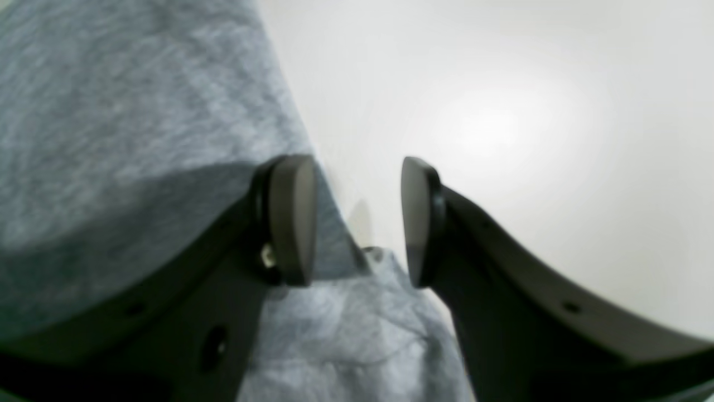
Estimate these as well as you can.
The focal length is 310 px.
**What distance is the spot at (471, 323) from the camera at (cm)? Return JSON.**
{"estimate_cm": 7.8}

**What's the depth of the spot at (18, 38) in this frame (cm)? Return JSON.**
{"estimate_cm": 11.4}

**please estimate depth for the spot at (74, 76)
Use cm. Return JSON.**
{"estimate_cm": 12.0}

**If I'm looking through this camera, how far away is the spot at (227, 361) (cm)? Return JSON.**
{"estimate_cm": 7.5}

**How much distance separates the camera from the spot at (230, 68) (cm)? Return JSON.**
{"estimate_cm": 13.1}

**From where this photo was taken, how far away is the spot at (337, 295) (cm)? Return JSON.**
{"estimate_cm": 15.0}

